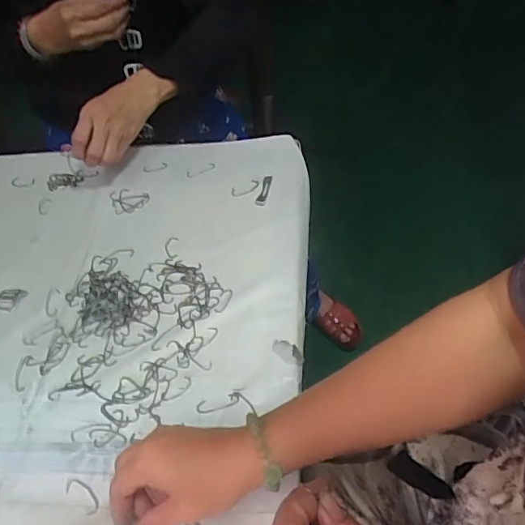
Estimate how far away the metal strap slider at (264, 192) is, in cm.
65.8
